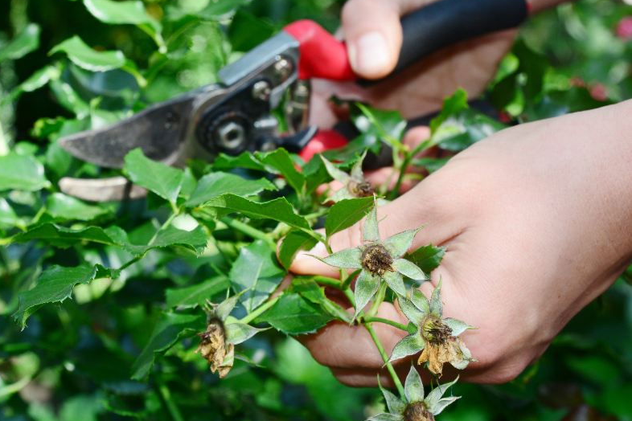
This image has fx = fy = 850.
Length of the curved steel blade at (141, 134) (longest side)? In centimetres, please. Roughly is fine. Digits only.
7
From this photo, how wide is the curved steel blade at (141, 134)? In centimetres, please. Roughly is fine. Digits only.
2
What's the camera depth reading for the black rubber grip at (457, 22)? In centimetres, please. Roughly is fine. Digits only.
39
